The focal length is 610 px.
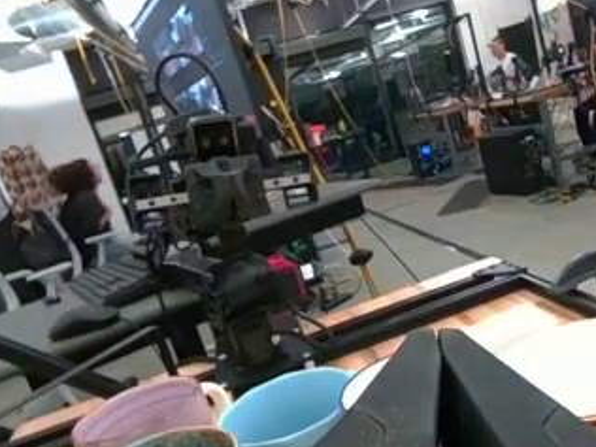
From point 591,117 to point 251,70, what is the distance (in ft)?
12.62

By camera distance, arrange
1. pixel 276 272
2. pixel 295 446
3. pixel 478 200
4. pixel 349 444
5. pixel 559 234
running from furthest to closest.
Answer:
pixel 478 200, pixel 559 234, pixel 276 272, pixel 295 446, pixel 349 444

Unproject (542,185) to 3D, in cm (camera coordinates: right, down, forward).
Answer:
(186.3, -29.0, 444.6)

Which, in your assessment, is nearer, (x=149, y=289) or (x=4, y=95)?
(x=149, y=289)

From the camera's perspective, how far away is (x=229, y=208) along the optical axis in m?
0.63

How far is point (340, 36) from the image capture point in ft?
17.94

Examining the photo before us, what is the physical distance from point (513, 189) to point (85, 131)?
3550 mm

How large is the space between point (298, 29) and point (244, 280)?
5.21 meters

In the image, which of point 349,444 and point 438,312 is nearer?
point 349,444

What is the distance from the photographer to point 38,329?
1.22 meters

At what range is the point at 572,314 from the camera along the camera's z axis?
702 mm

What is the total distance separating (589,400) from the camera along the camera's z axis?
0.22 meters

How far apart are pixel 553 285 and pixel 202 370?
1.598 ft

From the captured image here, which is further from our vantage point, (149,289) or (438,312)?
(149,289)

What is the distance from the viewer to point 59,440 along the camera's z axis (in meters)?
0.80

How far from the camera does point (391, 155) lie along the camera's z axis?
5.62 meters

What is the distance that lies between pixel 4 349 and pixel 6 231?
3502 mm

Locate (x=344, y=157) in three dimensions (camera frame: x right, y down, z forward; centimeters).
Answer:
(44.2, -59.8, 559.4)

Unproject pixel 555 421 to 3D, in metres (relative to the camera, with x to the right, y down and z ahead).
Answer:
(0.029, 0.023, 0.065)

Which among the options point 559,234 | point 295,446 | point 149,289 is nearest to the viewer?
point 295,446

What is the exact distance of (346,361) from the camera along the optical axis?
77.5 cm

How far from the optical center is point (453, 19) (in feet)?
17.83

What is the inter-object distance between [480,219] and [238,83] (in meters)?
3.47
